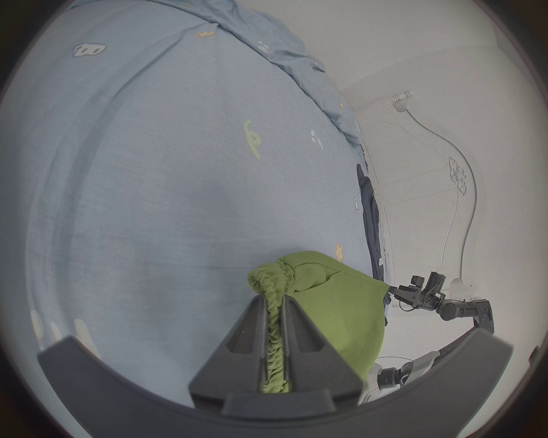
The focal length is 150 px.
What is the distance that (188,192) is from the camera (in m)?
0.10

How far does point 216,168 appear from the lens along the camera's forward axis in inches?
4.55

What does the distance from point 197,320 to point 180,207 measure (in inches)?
3.02

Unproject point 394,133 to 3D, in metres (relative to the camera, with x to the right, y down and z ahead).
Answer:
(0.812, -0.581, 0.741)

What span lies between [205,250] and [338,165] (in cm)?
38.7

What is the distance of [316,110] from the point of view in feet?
1.25

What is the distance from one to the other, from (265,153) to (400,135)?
111.6cm

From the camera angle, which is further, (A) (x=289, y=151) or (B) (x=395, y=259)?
(B) (x=395, y=259)

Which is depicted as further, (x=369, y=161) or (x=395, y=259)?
(x=369, y=161)

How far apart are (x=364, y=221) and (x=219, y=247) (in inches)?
19.29

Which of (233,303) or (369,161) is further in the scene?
(369,161)

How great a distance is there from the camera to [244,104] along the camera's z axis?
6.18 inches

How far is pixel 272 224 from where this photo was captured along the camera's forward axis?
147 mm

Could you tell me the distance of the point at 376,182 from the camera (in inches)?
32.81

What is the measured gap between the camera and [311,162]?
9.74 inches

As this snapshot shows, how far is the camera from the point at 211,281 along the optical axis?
0.09 meters

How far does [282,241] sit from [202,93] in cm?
17.8

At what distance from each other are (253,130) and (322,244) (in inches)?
7.02

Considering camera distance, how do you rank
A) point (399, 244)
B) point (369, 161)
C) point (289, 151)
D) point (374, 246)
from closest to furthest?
point (289, 151) → point (374, 246) → point (399, 244) → point (369, 161)

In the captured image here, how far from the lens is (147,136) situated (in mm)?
78

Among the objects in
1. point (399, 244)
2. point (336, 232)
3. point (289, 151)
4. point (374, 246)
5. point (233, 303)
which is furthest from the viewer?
point (399, 244)

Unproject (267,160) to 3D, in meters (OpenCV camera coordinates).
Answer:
(-0.007, -0.067, 0.163)

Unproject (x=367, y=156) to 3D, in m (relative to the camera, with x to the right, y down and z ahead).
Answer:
(0.655, -0.438, 0.886)
